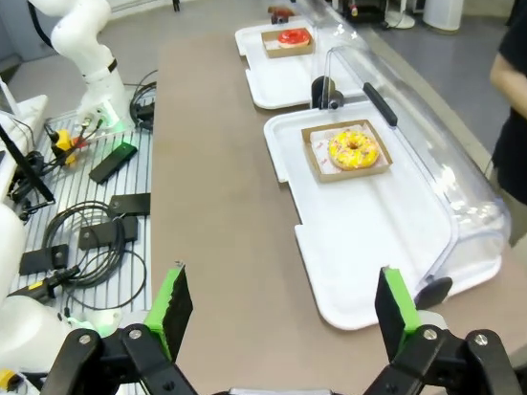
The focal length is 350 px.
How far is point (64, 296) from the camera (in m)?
0.637
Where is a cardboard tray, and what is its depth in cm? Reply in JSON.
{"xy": [373, 170], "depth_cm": 60.4}
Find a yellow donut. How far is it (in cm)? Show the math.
Position in the image: (352, 149)
Edge pixels: (328, 150), (378, 150)
Size in pixels = 378 − 328 = 50 px
Physical size ≈ 9.3 cm
Depth = focal length × physical size ÷ size in pixels = 350 × 9.3 ÷ 50 = 65.1 cm
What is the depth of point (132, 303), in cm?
63.8
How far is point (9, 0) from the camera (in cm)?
278.0
